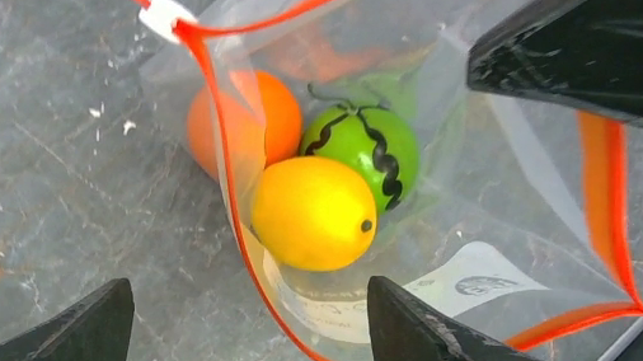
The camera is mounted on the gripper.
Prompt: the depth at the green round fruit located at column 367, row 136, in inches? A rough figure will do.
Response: 12 in

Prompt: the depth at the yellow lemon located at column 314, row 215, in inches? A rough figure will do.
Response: 11 in

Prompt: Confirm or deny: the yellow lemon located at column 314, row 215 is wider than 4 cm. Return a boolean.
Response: True

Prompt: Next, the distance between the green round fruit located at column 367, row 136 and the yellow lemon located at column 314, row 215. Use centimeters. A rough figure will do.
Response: 7 cm

